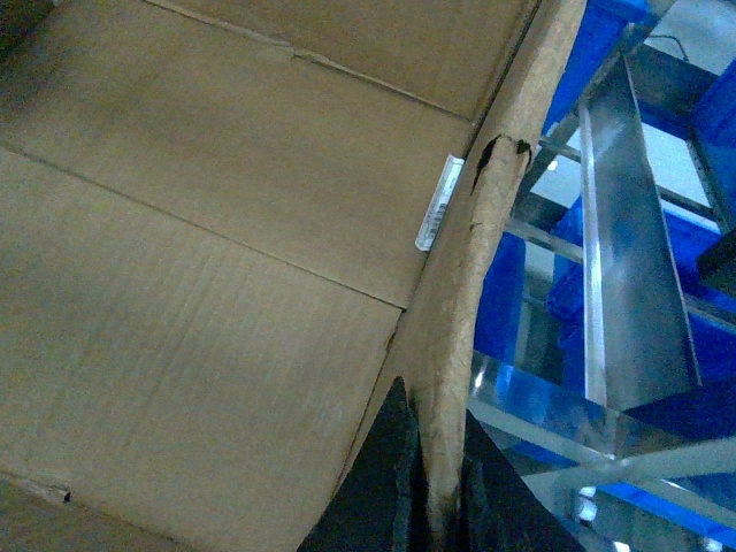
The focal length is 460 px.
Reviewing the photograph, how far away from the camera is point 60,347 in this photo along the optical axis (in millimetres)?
236

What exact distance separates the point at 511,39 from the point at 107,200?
25.5cm

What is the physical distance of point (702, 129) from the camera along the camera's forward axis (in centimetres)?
78.5

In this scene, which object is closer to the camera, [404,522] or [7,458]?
[404,522]

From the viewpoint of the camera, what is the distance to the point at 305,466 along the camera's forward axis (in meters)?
0.232

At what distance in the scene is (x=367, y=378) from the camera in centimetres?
24.7

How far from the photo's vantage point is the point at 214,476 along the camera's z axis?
0.742 feet

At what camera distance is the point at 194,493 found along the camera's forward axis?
223 millimetres

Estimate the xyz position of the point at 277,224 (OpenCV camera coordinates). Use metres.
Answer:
(-0.059, -0.037, 0.275)

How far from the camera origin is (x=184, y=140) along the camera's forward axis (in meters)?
0.288

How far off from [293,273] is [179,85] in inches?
6.12

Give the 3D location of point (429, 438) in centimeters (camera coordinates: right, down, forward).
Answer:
(0.9, 2.5, 7.6)

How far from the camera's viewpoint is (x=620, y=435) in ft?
1.043

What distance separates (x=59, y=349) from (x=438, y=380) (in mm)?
235

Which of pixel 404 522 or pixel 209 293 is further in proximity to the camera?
pixel 209 293

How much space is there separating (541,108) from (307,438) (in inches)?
7.59

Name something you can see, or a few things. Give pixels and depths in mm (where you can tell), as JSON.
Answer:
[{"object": "shelf rails", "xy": [627, 289]}, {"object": "small white label", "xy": [437, 201], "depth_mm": 291}]
